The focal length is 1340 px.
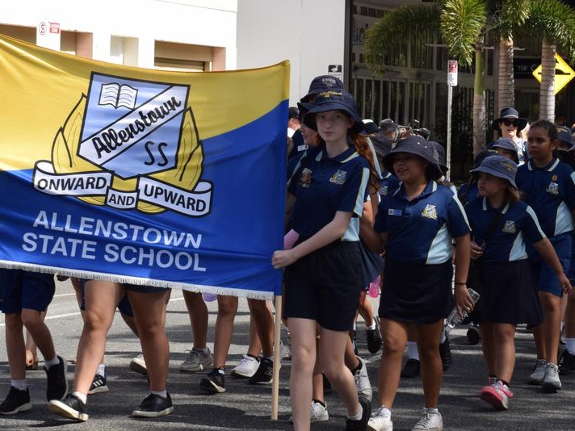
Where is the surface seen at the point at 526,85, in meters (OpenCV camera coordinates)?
(8.37, -4.58, 46.60)

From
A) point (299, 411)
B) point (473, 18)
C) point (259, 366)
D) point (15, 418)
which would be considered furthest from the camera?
point (473, 18)

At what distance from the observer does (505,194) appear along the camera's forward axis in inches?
335

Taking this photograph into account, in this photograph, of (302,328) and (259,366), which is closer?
(302,328)

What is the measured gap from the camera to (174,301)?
14.6 metres

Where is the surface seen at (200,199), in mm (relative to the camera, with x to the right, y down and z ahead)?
(-492, -90, 7646)

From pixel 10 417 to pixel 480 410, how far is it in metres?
2.92

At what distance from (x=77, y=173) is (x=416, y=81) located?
36.7 meters

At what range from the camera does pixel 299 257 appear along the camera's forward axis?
683cm

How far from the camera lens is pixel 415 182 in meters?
7.52

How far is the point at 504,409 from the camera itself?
336 inches

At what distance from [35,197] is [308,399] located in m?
2.04

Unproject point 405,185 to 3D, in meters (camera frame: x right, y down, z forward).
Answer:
(0.67, -0.17, 7.59)

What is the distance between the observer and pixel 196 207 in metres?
7.64

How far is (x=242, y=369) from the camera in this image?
9.46m

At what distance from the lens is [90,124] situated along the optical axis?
7725mm

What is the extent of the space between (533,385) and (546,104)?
22784mm

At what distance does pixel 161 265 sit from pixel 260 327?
182cm

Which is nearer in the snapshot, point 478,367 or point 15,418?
point 15,418

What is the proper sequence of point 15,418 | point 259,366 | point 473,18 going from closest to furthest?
point 15,418 → point 259,366 → point 473,18

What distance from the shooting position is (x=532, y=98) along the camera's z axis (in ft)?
156

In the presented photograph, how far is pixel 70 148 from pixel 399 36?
1029 inches

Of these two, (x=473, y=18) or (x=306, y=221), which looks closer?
(x=306, y=221)
